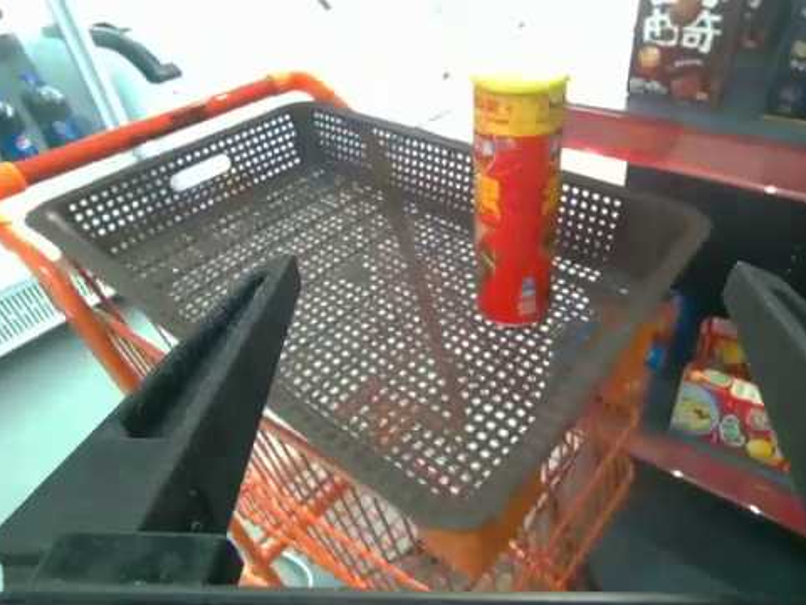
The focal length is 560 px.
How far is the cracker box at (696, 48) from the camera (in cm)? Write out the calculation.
True span ≈ 8.7 cm
Opposite edges: (634, 41), (731, 52)
Span in pixels = √((731 − 634)² + (52 − 41)²) = 98 px
Depth = focal length × true span ÷ span in pixels = 560 × 8.7 ÷ 98 = 49.7 cm
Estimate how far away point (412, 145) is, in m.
0.615
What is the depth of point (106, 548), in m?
0.064
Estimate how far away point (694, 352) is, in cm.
80.1
